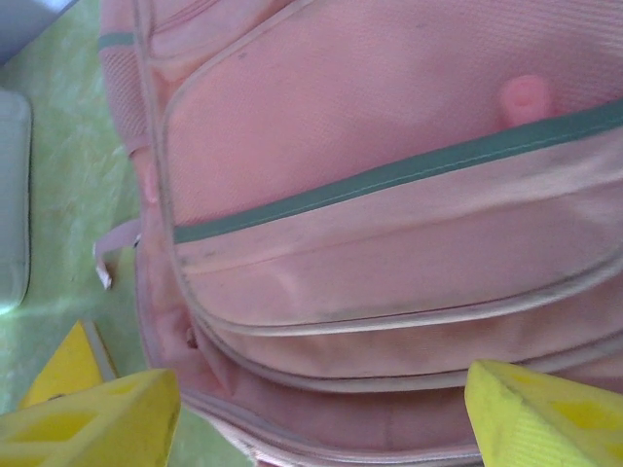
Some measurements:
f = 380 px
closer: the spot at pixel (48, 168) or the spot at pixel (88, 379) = spot at pixel (88, 379)
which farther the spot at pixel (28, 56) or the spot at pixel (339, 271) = spot at pixel (28, 56)
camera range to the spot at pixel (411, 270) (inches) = 5.5
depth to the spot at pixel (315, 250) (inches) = 6.4
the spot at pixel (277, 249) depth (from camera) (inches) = 6.8
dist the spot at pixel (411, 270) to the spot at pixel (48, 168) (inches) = 16.5
